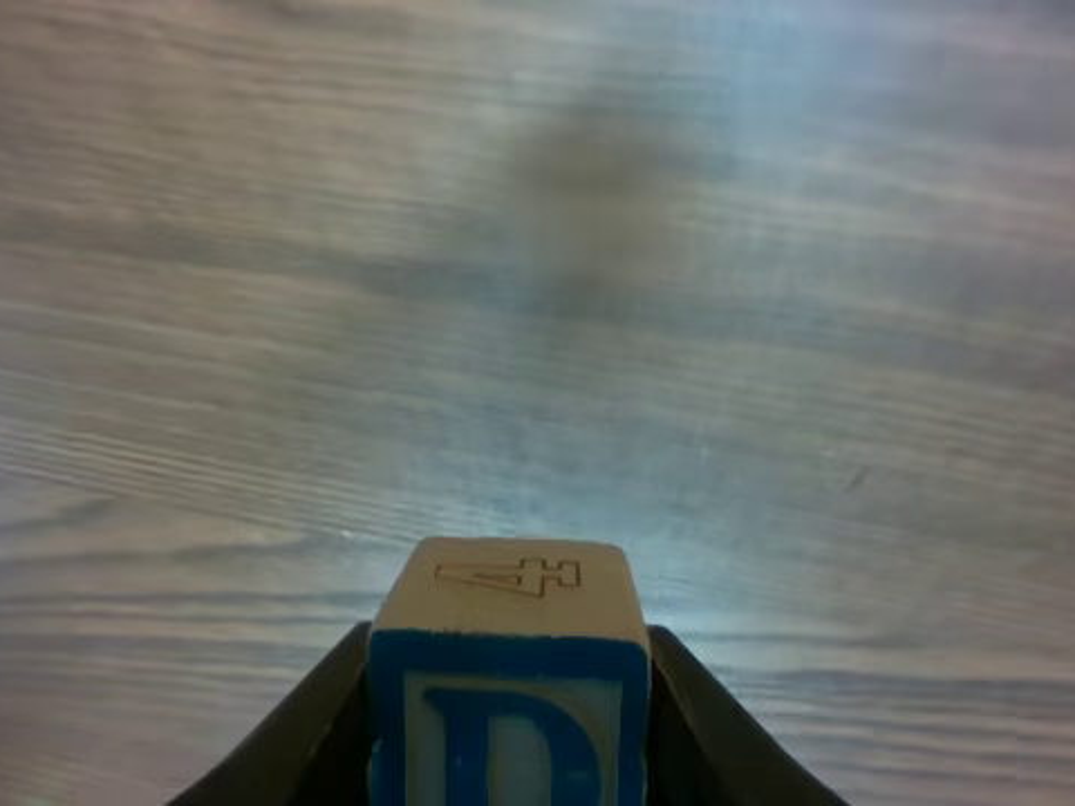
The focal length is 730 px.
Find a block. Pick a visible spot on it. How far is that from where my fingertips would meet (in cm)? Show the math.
Where the fingertips would meet: at (506, 667), depth: about 9.5 cm
Block: at (507, 672), depth: about 7.6 cm
Forward = object depth - fingertip depth = 7.6 - 9.5 = -1.9 cm
Right of the fingertips: about 0.0 cm
Down from the fingertips: about -0.6 cm
Total distance = sqrt(forward^2 + right^2 + down^2) = sqrt((-1.9)^2 + 0.0^2 + (-0.6)^2) = 2.0 cm
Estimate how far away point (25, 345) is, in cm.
22.6
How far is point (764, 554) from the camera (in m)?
0.207
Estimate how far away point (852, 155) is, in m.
0.174
